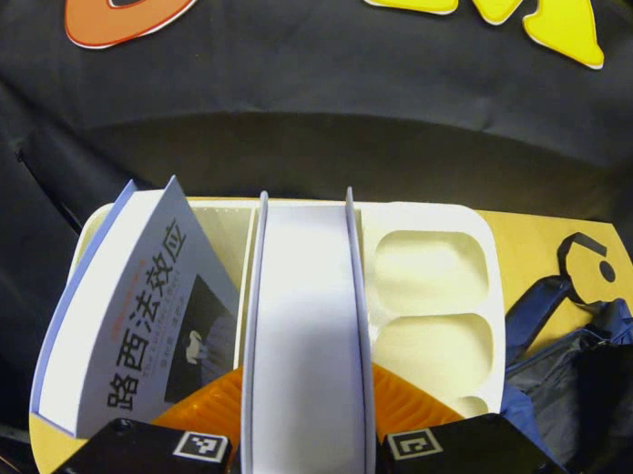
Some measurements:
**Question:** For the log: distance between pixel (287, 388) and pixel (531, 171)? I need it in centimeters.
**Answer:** Best guess: 47.8 cm.

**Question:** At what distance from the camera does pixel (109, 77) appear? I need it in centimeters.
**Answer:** It's 27.9 cm away.

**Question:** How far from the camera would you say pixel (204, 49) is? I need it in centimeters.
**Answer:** Close to 26.5 cm.

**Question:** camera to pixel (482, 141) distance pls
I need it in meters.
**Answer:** I'd say 0.335 m.

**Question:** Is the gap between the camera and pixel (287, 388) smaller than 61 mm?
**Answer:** No.

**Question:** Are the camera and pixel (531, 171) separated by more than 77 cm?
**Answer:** No.

